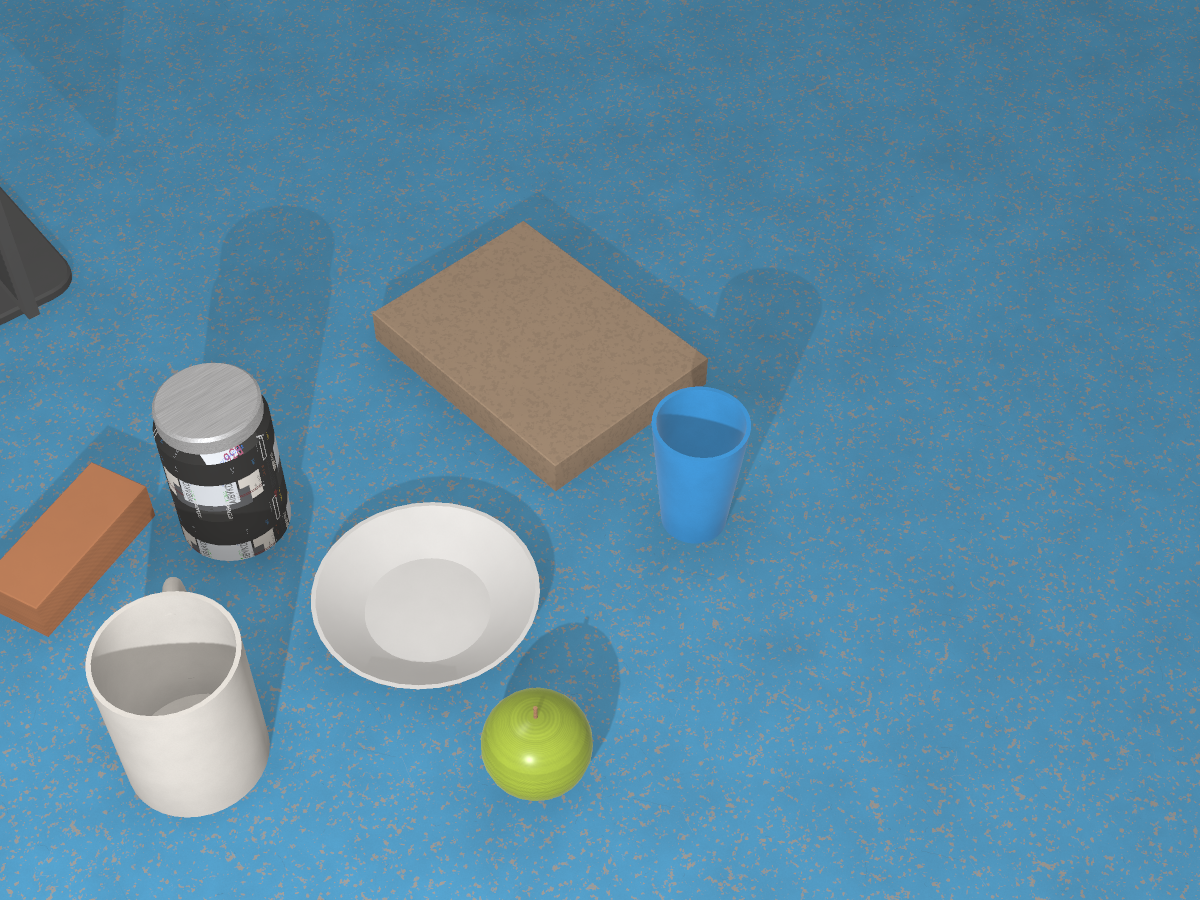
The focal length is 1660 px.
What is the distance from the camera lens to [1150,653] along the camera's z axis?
1090 mm

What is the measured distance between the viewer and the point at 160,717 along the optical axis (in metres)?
0.924

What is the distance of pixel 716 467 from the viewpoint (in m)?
1.071

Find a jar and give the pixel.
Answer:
[221, 461]

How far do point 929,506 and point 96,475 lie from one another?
577 millimetres

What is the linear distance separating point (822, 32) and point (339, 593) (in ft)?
2.439

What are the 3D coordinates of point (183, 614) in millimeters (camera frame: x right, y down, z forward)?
(-249, 98, 993)

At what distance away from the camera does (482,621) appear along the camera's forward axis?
109.7cm

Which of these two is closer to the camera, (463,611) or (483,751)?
(483,751)

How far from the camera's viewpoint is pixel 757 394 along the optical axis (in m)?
1.235

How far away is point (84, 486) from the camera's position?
1131mm

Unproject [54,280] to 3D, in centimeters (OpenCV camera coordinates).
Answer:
(-42.5, -13.2, 129.4)

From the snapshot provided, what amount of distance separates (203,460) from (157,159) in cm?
45.3

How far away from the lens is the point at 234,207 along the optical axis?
4.480ft

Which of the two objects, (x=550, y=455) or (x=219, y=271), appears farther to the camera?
(x=219, y=271)

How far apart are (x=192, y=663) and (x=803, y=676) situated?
388 millimetres

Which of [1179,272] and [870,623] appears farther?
[1179,272]

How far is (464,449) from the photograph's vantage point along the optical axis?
1.199 metres
